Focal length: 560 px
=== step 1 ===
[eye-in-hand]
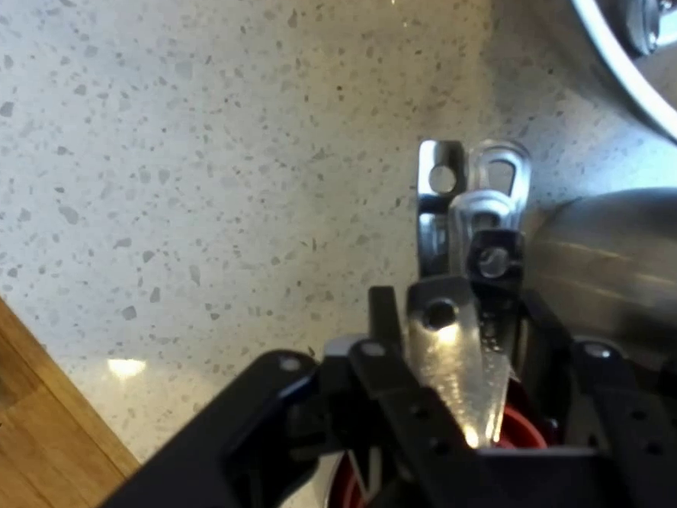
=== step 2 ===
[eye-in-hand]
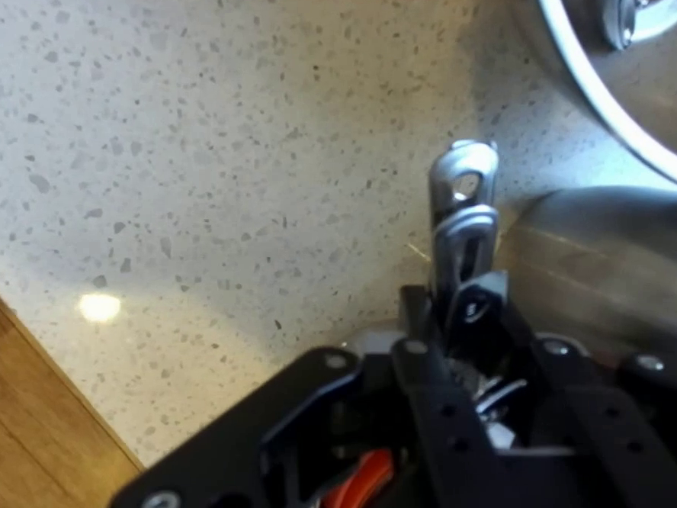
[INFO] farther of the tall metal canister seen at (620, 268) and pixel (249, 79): Pixel (249, 79)
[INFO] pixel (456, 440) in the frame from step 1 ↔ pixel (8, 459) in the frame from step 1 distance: 125.8 cm
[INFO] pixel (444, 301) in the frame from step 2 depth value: 15.2 cm
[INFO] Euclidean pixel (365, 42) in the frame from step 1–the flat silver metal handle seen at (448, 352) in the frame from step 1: 11.6 cm
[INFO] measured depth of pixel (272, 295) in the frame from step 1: 20.3 cm
